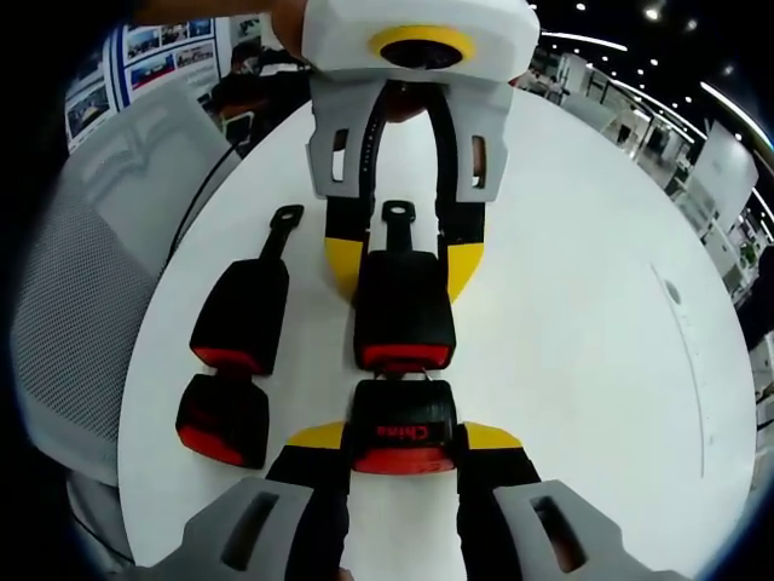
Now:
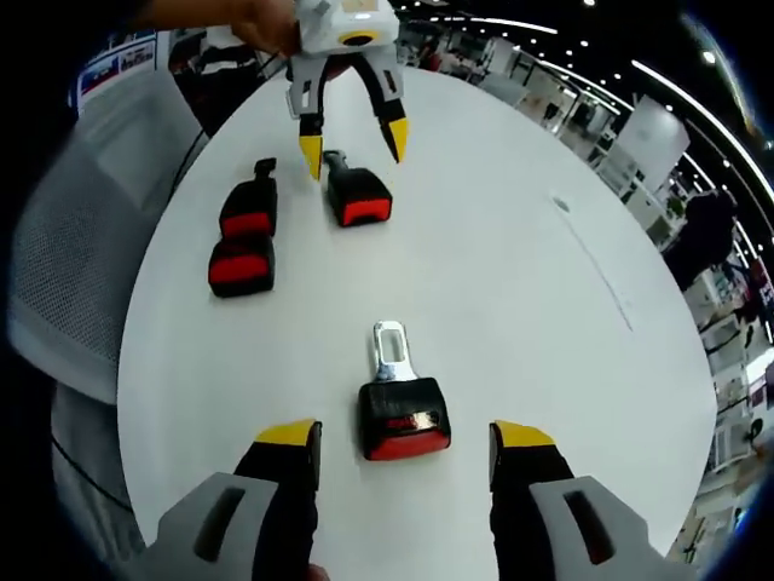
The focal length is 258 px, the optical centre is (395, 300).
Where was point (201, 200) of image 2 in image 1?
[201, 268]
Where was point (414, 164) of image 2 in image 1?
[501, 230]
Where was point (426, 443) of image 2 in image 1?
moved
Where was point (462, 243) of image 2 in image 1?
[553, 400]
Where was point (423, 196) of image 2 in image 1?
[512, 302]
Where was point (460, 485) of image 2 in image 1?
out of view
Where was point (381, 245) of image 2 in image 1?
hidden
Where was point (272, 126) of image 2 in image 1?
hidden
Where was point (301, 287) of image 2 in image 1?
hidden
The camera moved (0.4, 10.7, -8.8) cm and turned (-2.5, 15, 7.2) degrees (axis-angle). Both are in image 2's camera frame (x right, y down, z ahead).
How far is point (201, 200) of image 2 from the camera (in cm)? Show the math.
Match in image 1: (201, 268)
Lens distortion: too large to triangulate
Depth ~ 22.2 cm
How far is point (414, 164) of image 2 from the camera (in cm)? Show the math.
Match in image 1: (501, 230)
Lens distortion: too large to triangulate
Depth ~ 32.6 cm
